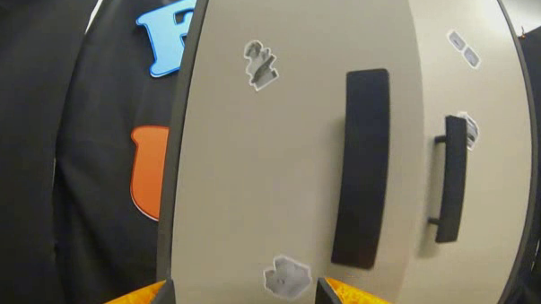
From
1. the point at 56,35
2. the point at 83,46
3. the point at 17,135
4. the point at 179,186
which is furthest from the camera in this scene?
the point at 83,46

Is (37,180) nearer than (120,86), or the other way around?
(37,180)

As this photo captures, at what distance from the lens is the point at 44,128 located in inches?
24.74

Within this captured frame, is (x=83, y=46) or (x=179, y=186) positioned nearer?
(x=179, y=186)

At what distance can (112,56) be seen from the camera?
0.799 m

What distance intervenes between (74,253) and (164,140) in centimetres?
51.5

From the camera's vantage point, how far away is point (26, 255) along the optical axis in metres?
0.523

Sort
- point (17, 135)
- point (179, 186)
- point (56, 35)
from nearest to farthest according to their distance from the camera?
1. point (179, 186)
2. point (17, 135)
3. point (56, 35)

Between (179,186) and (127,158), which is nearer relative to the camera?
(179,186)

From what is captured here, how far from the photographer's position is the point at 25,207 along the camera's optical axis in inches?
21.66

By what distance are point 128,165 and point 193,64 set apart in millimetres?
569

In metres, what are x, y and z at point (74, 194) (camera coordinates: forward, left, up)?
(0.697, 0.580, -0.139)

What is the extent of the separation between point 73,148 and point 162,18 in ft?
1.889

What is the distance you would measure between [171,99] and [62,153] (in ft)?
1.283

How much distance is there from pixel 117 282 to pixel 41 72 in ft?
2.470

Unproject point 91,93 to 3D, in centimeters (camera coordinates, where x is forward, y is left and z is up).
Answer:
(75.4, 55.8, 21.2)

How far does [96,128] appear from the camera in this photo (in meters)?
0.745

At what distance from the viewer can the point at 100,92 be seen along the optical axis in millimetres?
766

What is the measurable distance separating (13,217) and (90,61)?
0.603m

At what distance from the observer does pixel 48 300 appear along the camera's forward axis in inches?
21.99

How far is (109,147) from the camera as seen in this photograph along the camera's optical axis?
75.1 cm

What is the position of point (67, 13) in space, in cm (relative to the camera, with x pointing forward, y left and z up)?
(64.1, 63.8, 51.6)

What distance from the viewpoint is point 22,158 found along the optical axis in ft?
1.814
